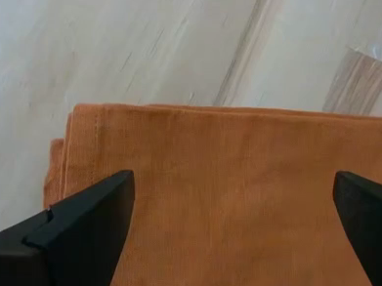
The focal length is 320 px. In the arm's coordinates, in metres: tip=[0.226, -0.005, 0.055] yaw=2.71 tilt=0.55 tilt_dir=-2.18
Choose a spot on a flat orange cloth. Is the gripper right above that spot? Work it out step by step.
Flat orange cloth: at (282, 184)
Where the gripper would land: (217, 186)
Gap right in the image ~ 0.034 m
Gap up in the image ~ 0.000 m
Image right, in the arm's axes = (cos(yaw), sin(yaw)) = (cos(2.71), sin(2.71)) = (-0.908, 0.418)
Image up, in the arm's axes = (-sin(yaw), cos(yaw)) = (-0.418, -0.908)
Move = gap right * image right + gap up * image up = 0.034 * (-0.908, 0.418) + 0.000 * (-0.418, -0.908) = (-0.031, 0.014) m
Target = tip + move = (0.226, -0.005) + (-0.031, 0.014) = (0.195, 0.009) m
Distance to move = sqrt((-0.031)**2 + 0.014**2) = 0.034 m
Lined up (within 0.02 m)? 0.034 >= 0.02, so no
